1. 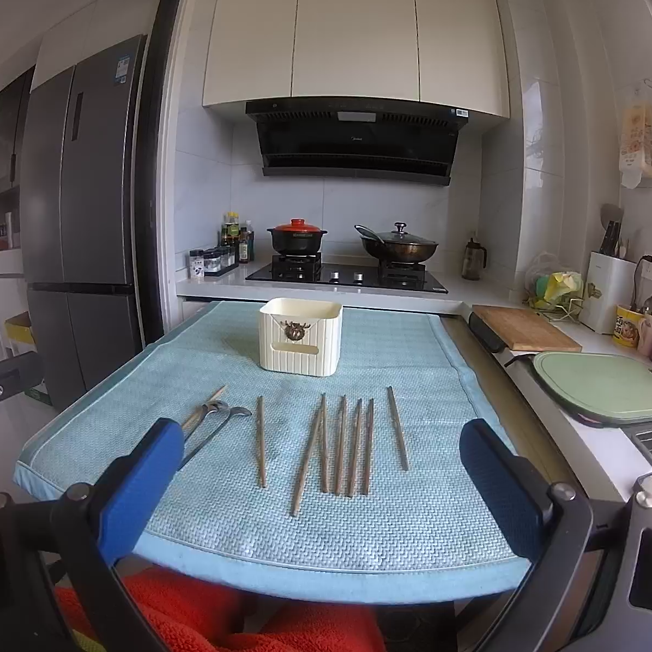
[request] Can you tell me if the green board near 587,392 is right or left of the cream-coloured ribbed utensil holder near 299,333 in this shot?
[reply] right
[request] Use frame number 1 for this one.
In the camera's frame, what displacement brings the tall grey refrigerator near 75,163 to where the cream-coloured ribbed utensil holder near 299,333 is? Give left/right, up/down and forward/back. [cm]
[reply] right by 99.8 centimeters / down by 69.2 centimeters / back by 36.1 centimeters
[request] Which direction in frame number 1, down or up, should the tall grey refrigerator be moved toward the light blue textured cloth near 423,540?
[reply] down
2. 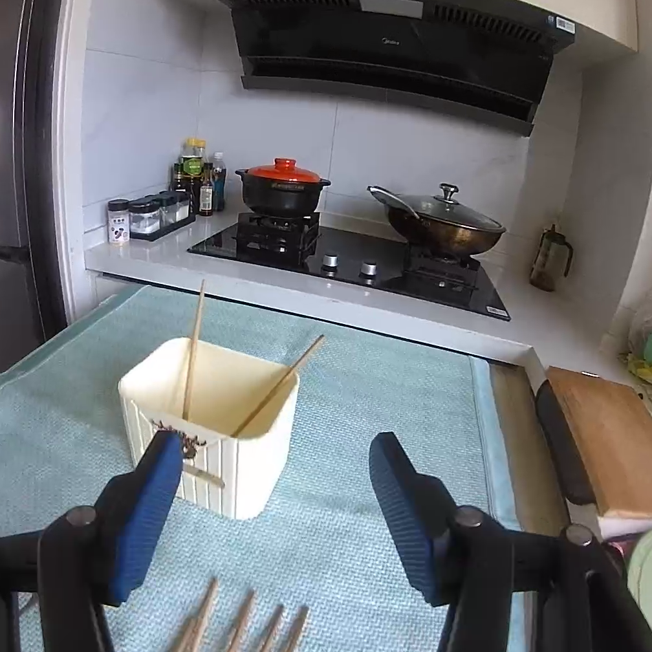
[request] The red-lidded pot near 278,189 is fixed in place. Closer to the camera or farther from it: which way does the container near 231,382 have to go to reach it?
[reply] farther
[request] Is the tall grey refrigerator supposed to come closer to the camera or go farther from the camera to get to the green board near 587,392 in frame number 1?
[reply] closer
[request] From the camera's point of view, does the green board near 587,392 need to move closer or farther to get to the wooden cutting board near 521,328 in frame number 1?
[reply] farther
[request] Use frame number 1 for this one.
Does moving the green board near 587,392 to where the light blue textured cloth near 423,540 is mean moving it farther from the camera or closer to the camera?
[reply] closer
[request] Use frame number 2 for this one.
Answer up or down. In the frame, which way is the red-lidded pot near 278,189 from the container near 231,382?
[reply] up
